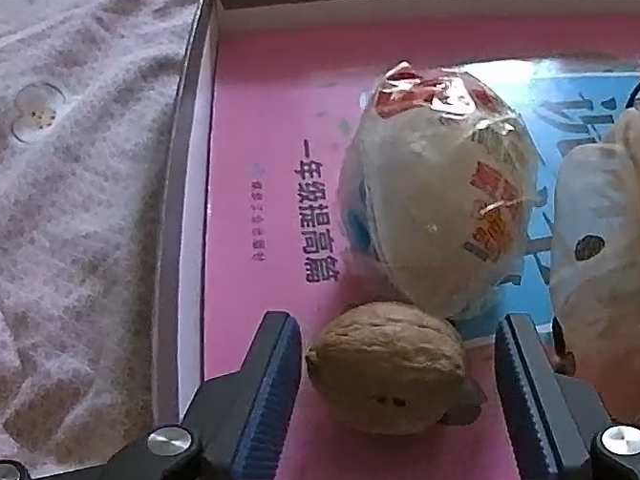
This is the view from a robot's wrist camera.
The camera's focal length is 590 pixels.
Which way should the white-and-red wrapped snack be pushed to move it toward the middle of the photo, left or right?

left

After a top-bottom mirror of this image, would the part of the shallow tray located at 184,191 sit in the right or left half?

left

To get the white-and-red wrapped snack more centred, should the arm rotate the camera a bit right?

yes

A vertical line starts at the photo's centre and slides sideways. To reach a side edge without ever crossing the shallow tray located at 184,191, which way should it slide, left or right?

right

